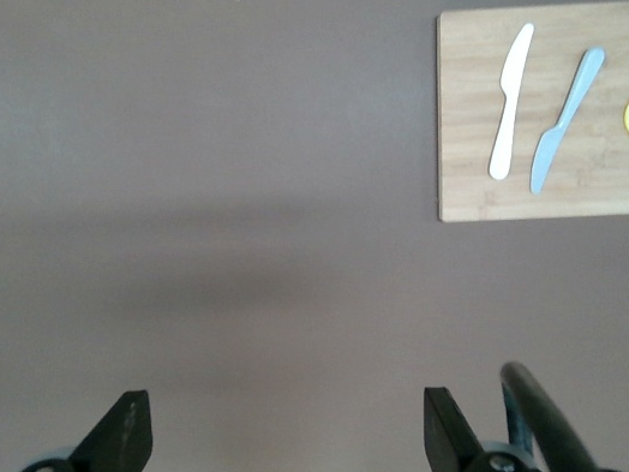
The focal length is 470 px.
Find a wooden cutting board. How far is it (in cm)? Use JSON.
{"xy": [604, 173], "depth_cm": 54.1}
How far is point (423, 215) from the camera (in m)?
0.565
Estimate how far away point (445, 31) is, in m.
0.521
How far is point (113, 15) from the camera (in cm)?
53.6
